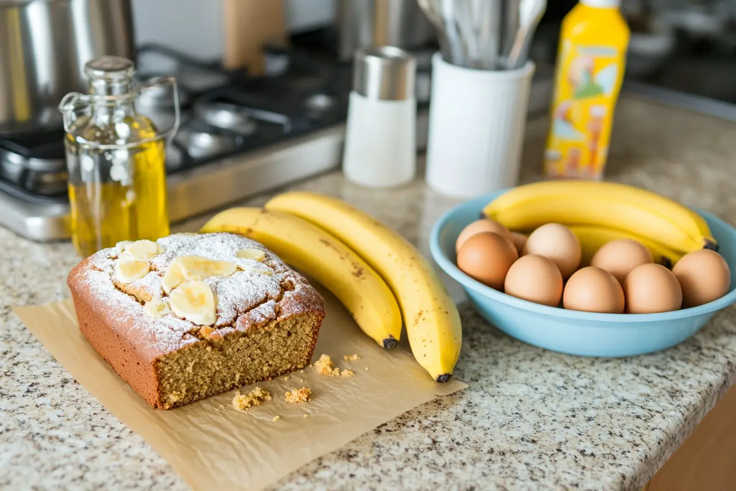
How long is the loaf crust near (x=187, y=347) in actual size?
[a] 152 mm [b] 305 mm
a
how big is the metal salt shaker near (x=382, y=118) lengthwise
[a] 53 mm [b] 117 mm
b
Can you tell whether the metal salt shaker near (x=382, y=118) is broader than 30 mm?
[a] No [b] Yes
b
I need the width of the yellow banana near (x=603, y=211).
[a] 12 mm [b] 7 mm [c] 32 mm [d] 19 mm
c
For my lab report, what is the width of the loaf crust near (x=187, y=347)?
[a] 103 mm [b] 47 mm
a
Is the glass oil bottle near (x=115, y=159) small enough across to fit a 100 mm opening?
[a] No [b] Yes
b
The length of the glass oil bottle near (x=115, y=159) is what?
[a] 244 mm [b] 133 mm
b
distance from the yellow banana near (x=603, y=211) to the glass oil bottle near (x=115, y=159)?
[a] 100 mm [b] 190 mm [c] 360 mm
c
